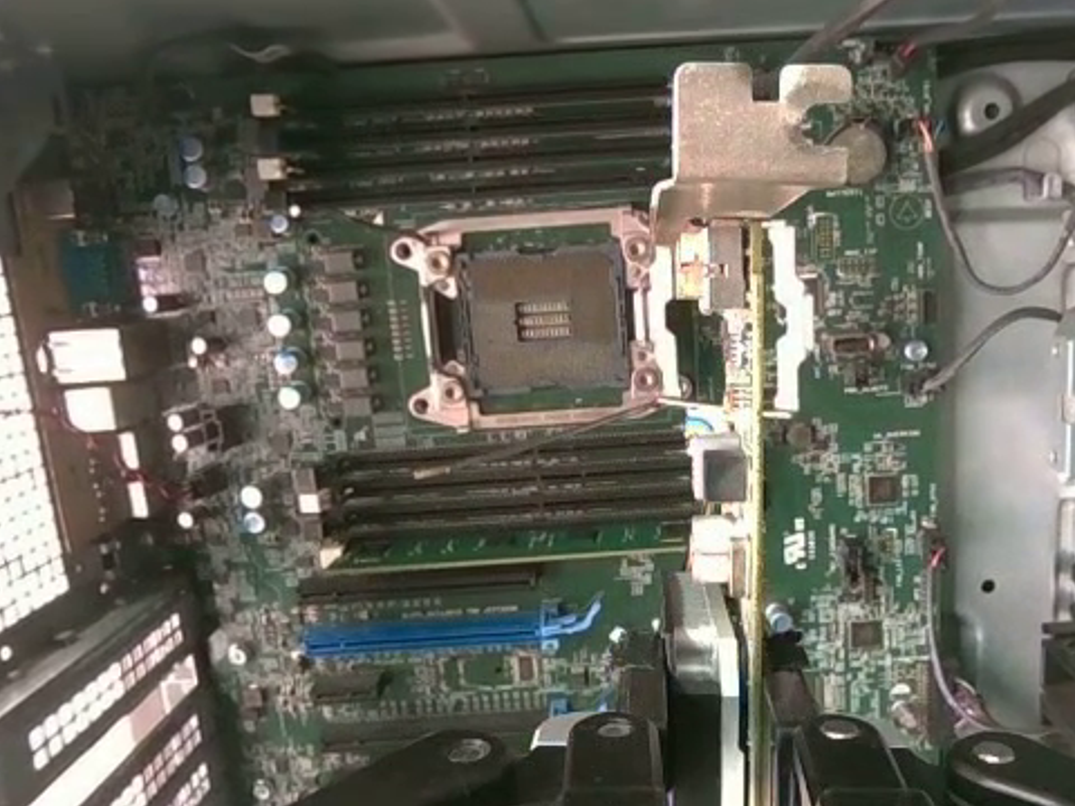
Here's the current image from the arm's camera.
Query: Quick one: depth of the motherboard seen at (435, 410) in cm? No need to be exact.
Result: Along the camera's viewing axis, the motherboard seen at (435, 410) is 32 cm out.
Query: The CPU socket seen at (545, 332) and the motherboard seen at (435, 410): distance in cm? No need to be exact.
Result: Going straight from the CPU socket seen at (545, 332) to the motherboard seen at (435, 410) covers 5 cm.
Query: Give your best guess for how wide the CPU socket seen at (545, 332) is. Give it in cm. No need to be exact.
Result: The true width of the CPU socket seen at (545, 332) is 9 cm.
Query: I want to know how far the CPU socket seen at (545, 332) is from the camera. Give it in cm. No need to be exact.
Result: Looking through the camera, the CPU socket seen at (545, 332) is about 32 cm away.
